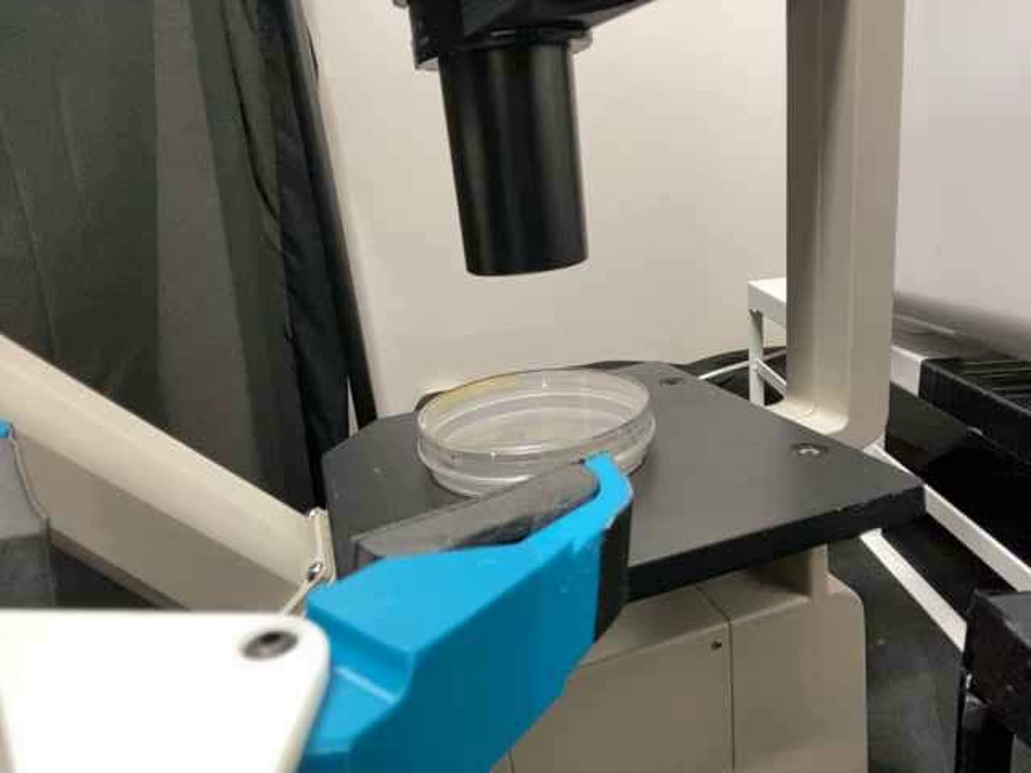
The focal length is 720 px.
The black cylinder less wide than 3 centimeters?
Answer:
no
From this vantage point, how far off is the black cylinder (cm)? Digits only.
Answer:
22.9
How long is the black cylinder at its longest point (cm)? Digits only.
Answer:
7.0
